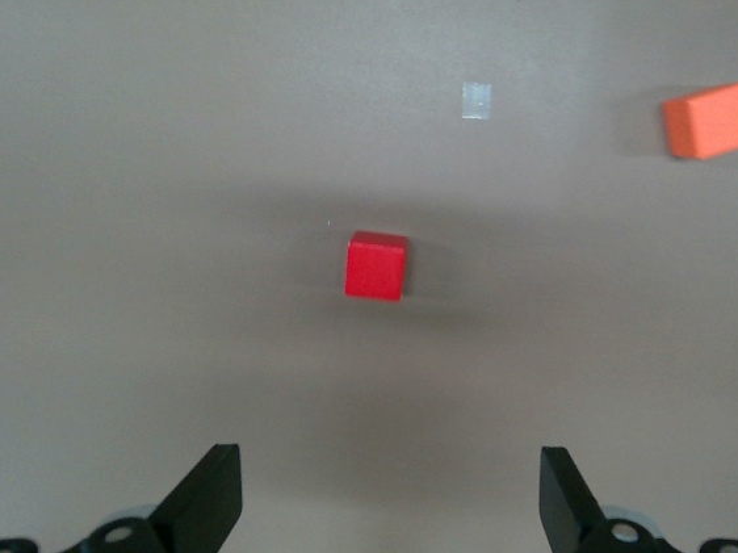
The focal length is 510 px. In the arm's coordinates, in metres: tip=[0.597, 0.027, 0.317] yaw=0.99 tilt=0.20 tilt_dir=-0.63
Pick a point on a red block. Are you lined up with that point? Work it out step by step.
Red block: pixel (374, 276)
Going straight down, the gripper lands at: (415, 231)
Error right in the image ≈ -0.035 m
Error up in the image ≈ -0.027 m
Image right, in the arm's axes = (cos(yaw), sin(yaw)) = (cos(0.99), sin(0.99)) = (0.549, 0.836)
Image up, in the arm's axes = (-sin(yaw), cos(yaw)) = (-0.836, 0.549)
Move = error right × image right + error up × image up = -0.035 × (0.549, 0.836) + (-0.027) × (-0.836, 0.549) = (0.003, -0.044) m
Target = tip + move = (0.597, 0.027) + (0.003, -0.044) = (0.600, -0.017) m
Distance to move = √(0.003² + (-0.044)²) = 0.044 m
Lined up (within 0.02 m)? 0.044 ≥ 0.02, so no
